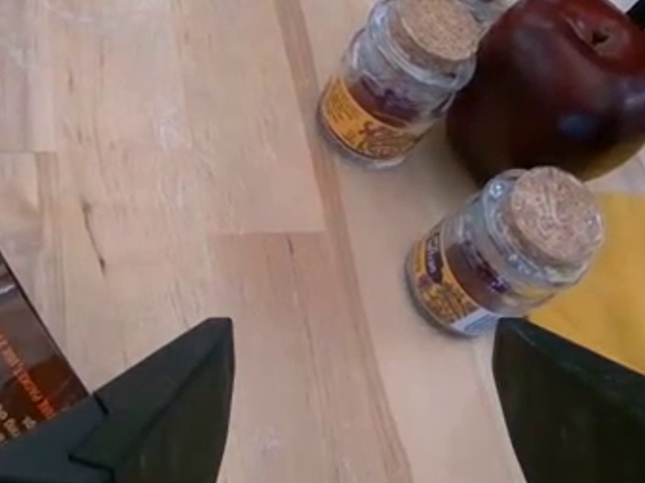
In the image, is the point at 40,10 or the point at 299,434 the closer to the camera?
the point at 299,434

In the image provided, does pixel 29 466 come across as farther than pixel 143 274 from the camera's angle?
No

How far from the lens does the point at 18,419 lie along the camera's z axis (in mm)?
135

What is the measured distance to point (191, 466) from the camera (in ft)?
0.26

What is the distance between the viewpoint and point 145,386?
0.08m

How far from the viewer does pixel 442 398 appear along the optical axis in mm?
205

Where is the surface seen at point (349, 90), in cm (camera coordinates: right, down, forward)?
(0.9, -5.2, 21.3)

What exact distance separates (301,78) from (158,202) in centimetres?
8.2

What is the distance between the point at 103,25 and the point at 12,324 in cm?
12.6

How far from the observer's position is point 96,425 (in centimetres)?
6.7

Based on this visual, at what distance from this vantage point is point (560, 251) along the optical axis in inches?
6.83

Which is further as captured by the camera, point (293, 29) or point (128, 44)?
point (293, 29)

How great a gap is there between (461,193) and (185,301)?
4.76 inches

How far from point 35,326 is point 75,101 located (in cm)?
9.2

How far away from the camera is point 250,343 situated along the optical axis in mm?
189

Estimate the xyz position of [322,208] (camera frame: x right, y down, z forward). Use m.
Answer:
(0.000, -0.012, 0.221)

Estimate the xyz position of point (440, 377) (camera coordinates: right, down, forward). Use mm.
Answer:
(40, 46, 208)

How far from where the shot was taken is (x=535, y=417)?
0.300 feet

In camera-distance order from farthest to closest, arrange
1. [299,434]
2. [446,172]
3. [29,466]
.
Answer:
[446,172]
[299,434]
[29,466]

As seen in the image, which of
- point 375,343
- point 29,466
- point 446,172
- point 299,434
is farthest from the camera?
point 446,172

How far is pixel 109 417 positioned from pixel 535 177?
0.15 meters

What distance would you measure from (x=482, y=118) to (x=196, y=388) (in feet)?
0.56

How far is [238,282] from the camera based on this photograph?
0.20 metres
